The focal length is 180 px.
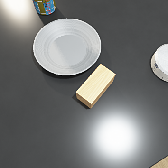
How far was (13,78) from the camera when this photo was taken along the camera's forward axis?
1.321ft

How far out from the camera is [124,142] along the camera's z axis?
13.76 inches

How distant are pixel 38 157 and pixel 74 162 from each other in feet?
0.222

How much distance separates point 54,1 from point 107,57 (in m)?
0.193

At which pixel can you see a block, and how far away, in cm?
(95,86), 35.5 cm

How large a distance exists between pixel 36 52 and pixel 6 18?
14.8 cm

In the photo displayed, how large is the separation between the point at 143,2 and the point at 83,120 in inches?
14.21

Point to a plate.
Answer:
(67, 46)

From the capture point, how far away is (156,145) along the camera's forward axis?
34.6 cm

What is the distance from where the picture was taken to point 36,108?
0.377 metres

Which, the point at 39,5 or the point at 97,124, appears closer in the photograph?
the point at 97,124

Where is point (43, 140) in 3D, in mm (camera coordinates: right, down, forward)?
(-78, 109, 353)

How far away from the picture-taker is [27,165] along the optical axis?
336 millimetres

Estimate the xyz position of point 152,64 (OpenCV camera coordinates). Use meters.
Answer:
(0.154, -0.043, 0.400)

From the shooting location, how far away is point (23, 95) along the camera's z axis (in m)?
0.388

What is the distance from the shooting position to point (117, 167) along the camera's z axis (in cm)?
33.3

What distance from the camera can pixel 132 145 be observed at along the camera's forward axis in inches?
13.67
